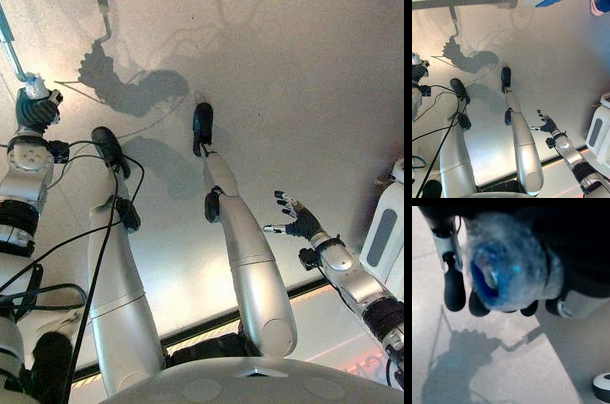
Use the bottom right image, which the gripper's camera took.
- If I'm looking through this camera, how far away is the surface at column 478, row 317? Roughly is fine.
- Maybe 40 cm.
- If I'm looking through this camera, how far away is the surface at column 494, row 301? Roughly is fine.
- Maybe 9 cm.
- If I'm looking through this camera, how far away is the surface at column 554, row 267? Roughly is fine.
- Maybe 8 cm.
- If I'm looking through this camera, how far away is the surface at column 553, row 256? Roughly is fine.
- Maybe 8 cm.
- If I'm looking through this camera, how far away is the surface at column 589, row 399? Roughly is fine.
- Maybe 47 cm.
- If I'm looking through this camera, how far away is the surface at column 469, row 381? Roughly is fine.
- Maybe 35 cm.
